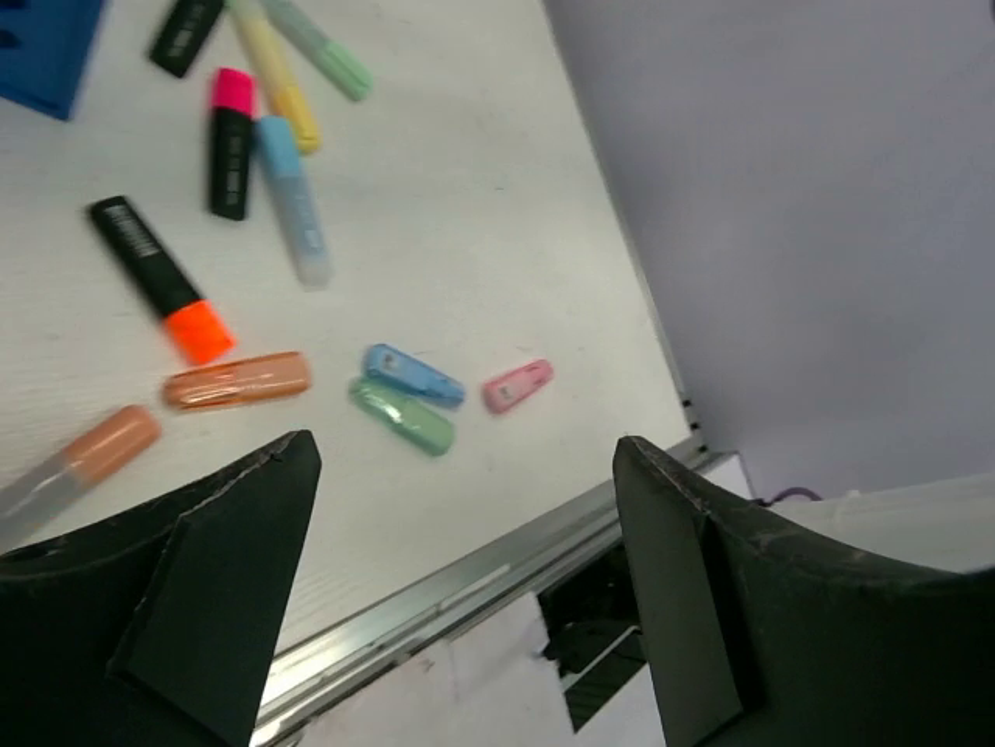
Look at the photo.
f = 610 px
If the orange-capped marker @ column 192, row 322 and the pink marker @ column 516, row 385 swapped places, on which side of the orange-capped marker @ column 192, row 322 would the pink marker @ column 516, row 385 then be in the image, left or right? left
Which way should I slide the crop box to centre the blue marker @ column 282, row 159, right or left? left
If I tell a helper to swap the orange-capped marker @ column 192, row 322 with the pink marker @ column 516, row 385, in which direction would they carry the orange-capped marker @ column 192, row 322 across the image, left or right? right
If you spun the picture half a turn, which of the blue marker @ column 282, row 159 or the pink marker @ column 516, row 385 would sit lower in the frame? the blue marker
